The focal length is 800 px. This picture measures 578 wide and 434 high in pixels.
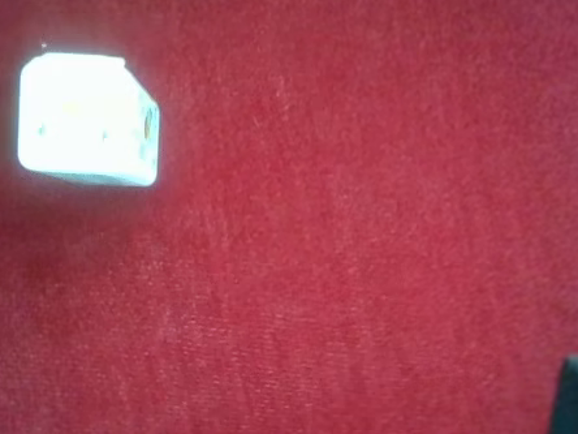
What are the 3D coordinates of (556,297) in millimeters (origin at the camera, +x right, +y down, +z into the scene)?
(126, 38, 383)

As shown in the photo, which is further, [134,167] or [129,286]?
[129,286]

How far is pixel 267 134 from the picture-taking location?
38.9cm

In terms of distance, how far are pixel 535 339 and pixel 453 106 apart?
0.117m

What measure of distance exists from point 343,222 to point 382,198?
22 millimetres

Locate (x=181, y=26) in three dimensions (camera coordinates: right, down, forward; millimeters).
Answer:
(-52, -92, 393)

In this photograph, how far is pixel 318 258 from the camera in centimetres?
38.4

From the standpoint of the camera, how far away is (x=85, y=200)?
38.7 centimetres

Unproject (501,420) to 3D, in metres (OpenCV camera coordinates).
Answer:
(0.101, 0.096, 0.380)

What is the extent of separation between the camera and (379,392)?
38.1 cm

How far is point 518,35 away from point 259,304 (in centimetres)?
17.7

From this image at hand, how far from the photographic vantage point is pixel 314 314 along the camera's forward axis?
15.07 inches

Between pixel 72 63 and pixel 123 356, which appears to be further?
pixel 123 356

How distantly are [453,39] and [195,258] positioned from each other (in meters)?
0.162

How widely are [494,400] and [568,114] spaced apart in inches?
5.50

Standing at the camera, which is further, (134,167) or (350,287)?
(350,287)

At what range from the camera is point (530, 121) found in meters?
0.388

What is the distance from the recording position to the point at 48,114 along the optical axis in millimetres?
311

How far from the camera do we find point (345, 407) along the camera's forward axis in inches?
14.97

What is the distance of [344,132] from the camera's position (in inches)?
15.30

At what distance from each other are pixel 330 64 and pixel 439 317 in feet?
0.433
